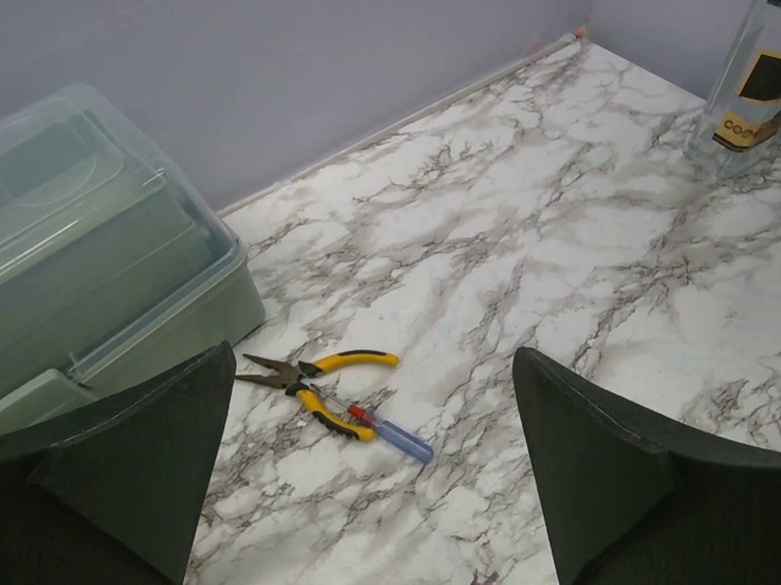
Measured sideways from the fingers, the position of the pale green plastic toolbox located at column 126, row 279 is 20 centimeters to the left.
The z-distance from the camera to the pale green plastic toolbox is 37 centimeters.
